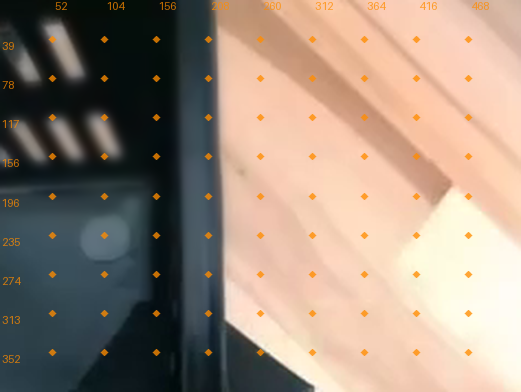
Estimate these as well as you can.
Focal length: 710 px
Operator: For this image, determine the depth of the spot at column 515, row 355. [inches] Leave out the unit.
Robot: 13.0
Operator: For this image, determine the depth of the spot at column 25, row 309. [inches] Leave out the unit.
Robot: 6.6
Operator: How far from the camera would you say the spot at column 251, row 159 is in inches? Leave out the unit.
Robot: 11.7
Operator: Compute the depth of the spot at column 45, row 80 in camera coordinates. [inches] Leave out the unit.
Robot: 5.4
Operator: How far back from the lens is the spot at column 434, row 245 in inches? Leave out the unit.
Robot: 12.7
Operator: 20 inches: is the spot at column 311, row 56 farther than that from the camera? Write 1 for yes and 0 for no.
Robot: 0
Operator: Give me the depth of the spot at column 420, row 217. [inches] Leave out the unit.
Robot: 12.7
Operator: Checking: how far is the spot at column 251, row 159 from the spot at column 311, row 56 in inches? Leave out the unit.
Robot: 2.1
